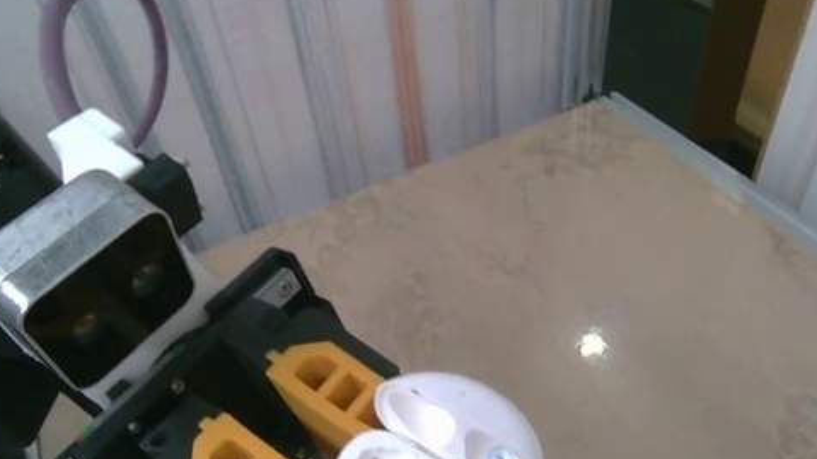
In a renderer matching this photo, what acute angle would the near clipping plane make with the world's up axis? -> 41 deg.
